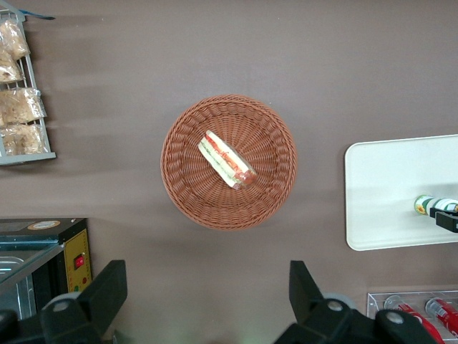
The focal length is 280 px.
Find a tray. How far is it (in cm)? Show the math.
Pixel: (386, 187)
Edge pixels: (397, 140), (407, 245)
Size in pixels = sqrt((407 - 397)^2 + (245 - 140)^2) = 105 px
True size ≈ 25.2 cm
Depth = focal length * true size / size in pixels = 280 * 25.2 / 105 = 67.2 cm
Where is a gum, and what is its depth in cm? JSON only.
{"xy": [427, 205], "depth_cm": 60.9}
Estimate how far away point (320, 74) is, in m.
0.597
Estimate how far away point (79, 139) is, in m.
0.608
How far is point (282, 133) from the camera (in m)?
0.561
